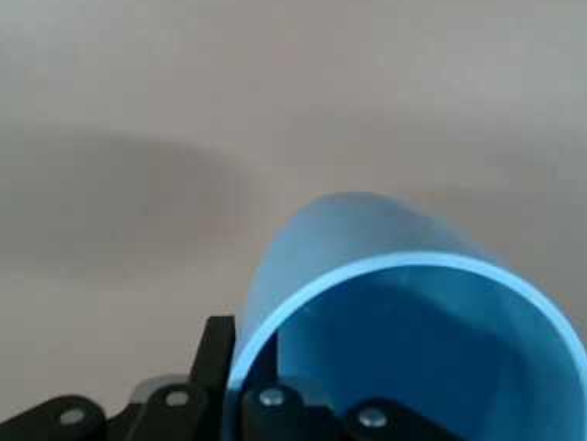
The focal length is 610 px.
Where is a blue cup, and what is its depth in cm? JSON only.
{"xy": [385, 304], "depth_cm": 22.9}
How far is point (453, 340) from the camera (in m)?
0.188
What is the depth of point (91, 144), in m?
0.315
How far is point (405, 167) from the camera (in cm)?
32.5
